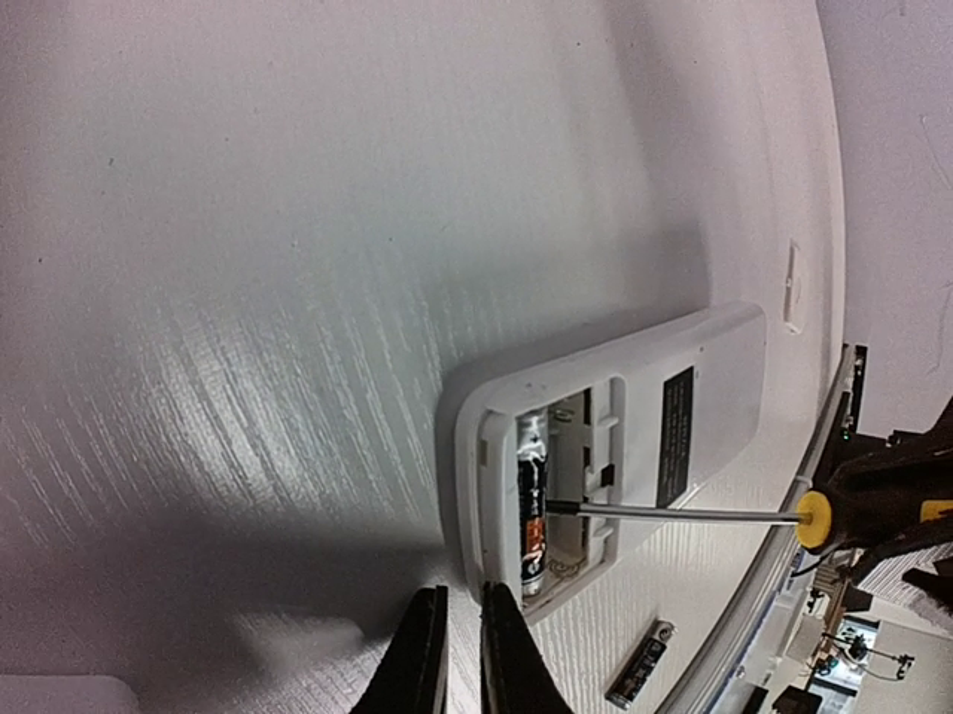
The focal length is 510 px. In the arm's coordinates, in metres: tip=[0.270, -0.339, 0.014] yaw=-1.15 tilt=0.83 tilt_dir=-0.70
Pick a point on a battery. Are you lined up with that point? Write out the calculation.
Battery: pixel (533, 423)
Spot straight below the gripper: (438, 596)
Offset right in the picture ~ 0.012 m
Offset up in the picture ~ 0.039 m
Picture right, in the arm's axes = (cos(yaw), sin(yaw)) = (cos(-1.15), sin(-1.15)) = (0.408, -0.913)
Picture up, in the arm's axes = (-sin(yaw), cos(yaw)) = (0.913, 0.408)
Move = offset right * picture right + offset up * picture up = 0.012 * (0.408, -0.913) + 0.039 * (0.913, 0.408) = (0.041, 0.005) m
Target = tip + move = (0.270, -0.339) + (0.041, 0.005) = (0.311, -0.334) m
Length of the move = sqrt(0.041**2 + 0.005**2) = 0.041 m
Lined up (within 0.02 m)? 0.041 >= 0.02, so no
